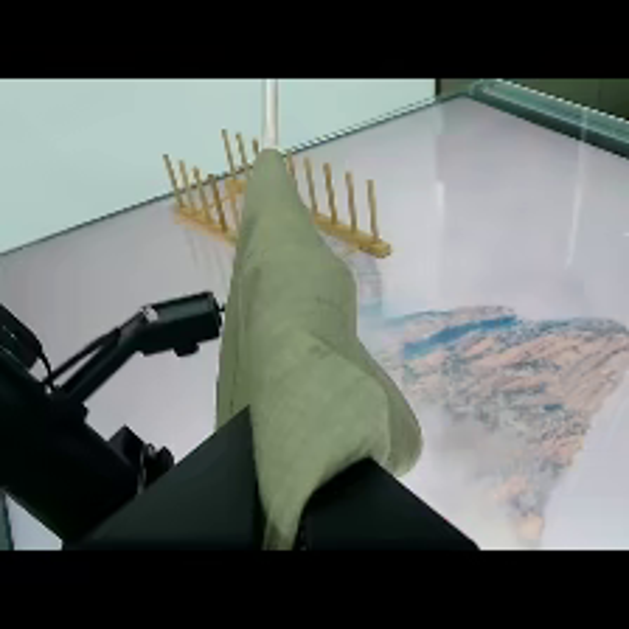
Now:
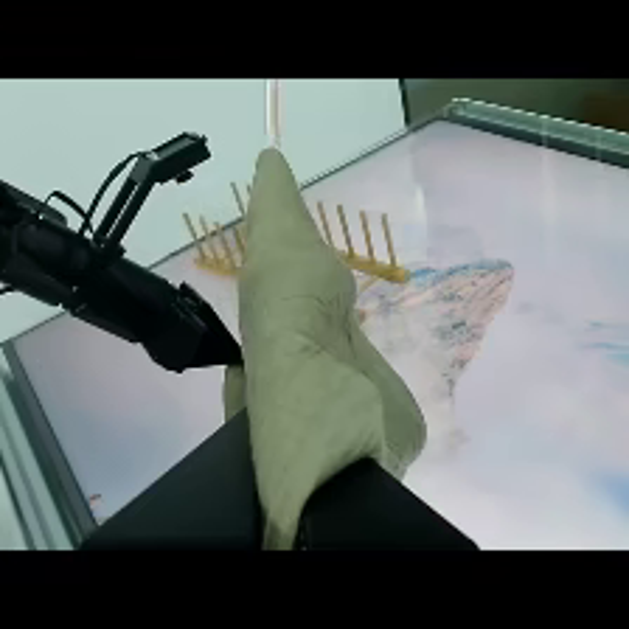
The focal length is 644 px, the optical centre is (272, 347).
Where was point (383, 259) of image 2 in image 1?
[365, 229]
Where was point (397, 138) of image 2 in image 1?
[413, 111]
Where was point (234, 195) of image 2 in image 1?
[224, 144]
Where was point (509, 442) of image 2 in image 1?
[453, 438]
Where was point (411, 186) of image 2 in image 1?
[412, 159]
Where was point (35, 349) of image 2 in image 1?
out of view
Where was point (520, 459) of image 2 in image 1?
[460, 457]
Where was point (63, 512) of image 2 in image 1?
out of view
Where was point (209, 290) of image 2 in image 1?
[178, 240]
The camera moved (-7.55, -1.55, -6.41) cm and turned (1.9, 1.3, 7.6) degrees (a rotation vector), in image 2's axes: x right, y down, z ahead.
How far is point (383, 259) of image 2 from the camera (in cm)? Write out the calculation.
Same point in image 1: (365, 229)
Lens distortion: small
Without the rotation = (365, 229) rotated by (-1.9, -1.3, -7.6) degrees = (335, 241)
Shift in x = 335 - 383 = -48 px
Pixels from centre = 335 - 272 = 63 px
Depth = (focal length * move right - pixels from centre * move ahead) / shift = (644 * (-7.55) - 63 * (-6.41)) / (-48) = (-4862.2 - (-403.83)) / (-48) = -4458.37 / (-48) = 92.9 cm
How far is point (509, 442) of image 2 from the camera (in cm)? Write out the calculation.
Same point in image 1: (453, 438)
Lens distortion: small
Without the rotation = (453, 438) rotated by (-1.9, -1.3, -7.6) degrees = (450, 435)
Shift in x = 450 - 509 = -59 px
Pixels from centre = 450 - 272 = 178 px
Depth = (focal length * move right - pixels from centre * move ahead) / shift = (644 * (-7.55) - 178 * (-6.41)) / (-59) = (-4862.2 - (-1140.98)) / (-59) = -3721.22 / (-59) = 63.1 cm
